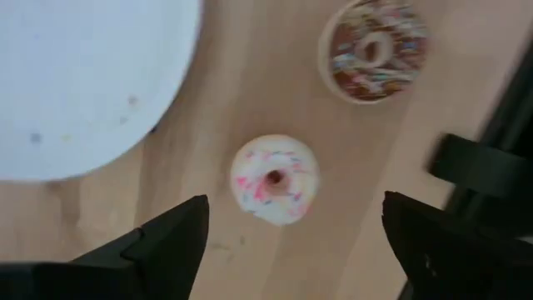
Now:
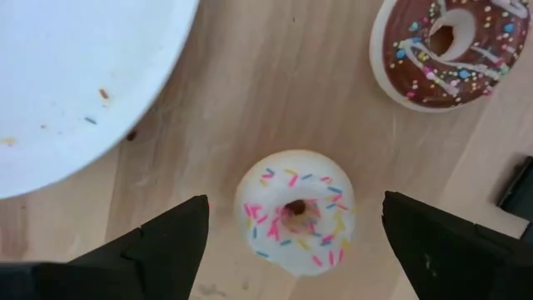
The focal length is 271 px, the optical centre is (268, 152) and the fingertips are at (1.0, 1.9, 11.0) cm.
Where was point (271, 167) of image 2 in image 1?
[253, 149]
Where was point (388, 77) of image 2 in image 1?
[333, 80]
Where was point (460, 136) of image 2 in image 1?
[396, 120]
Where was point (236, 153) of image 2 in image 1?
[228, 140]
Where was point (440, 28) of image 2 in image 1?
[368, 44]
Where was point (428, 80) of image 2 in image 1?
[359, 82]
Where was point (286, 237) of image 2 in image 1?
[268, 198]
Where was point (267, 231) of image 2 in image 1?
[253, 195]
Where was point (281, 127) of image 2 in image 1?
[260, 118]
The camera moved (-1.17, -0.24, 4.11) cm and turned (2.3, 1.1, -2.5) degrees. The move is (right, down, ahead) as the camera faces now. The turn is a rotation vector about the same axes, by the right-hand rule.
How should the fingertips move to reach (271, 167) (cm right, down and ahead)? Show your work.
In image 1: (253, 149)
Lens distortion: small
Without the rotation = (253, 149) rotated by (-2.3, -1.1, 2.5) degrees = (248, 159)
Shift in x = 248 - 271 = -23 px
Pixels from centre = 248 - 268 = -20 px
Depth = (focal length * move right - pixels from centre * move ahead) / shift = (271 * (-1.17) - (-20) * 4.11) / (-23) = (-317.07 - (-82.2)) / (-23) = -234.87 / (-23) = 10.2 cm
Right of the camera = (x - centre x) * depth / focal length = (271 - 268) * 10.2 / 271 = 0.1 cm
Down from the camera = (y - centre y) * depth / focal length = (167 - 152) * 10.2 / 271 = 0.6 cm
From the fingertips = (right, down, depth) - fingertips = (0.1, 0.6, 10.2) - (1.0, 1.9, 11.0) = (-0.9, -1.3, -0.8) cm
Between the fingers? maybe
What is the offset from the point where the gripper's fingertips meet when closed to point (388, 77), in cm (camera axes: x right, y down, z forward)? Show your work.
In image 1: (333, 80)
Lens distortion: small
Without the rotation = (333, 80) rotated by (-2.3, -1.1, 2.5) degrees = (330, 95)
Shift in x = 330 - 388 = -58 px
Pixels from centre = 330 - 268 = 62 px
Depth = (focal length * move right - pixels from centre * move ahead) / shift = (271 * (-1.17) - 62 * 4.11) / (-58) = (-317.07 - 254.82) / (-58) = -571.89 / (-58) = 9.9 cm
Right of the camera = (x - centre x) * depth / focal length = (388 - 268) * 9.9 / 271 = 4.4 cm
Down from the camera = (y - centre y) * depth / focal length = (77 - 152) * 9.9 / 271 = -2.7 cm
From the fingertips = (right, down, depth) - fingertips = (4.4, -2.7, 9.9) - (1.0, 1.9, 11.0) = (3.4, -4.6, -1.1) cm
Between the fingers? no
